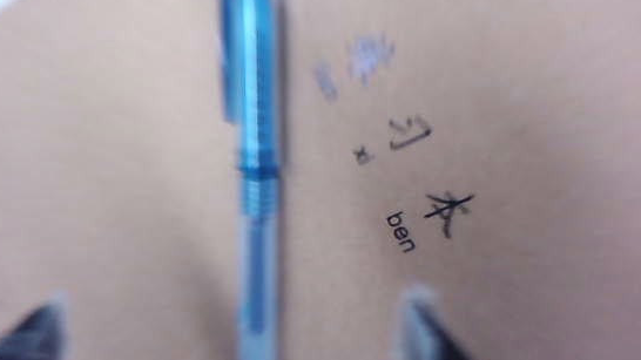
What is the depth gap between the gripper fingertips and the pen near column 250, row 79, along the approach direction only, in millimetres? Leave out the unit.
59
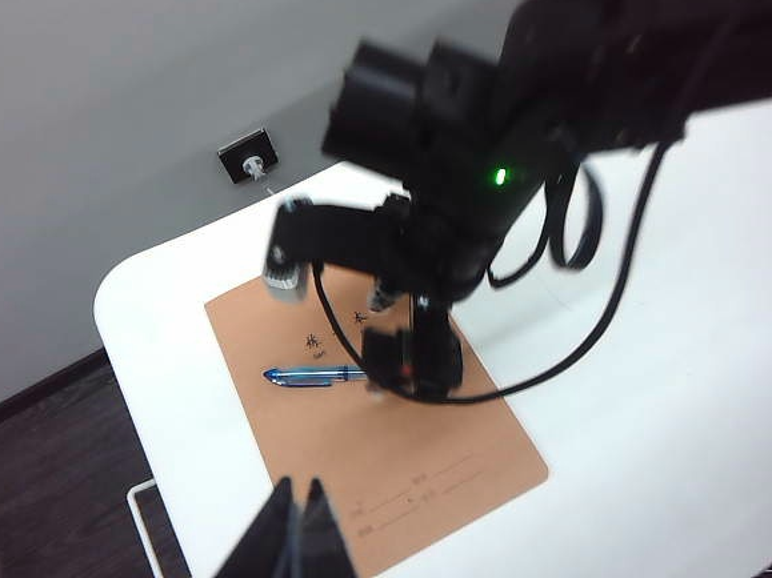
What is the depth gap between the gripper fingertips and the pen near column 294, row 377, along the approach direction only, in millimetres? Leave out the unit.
304
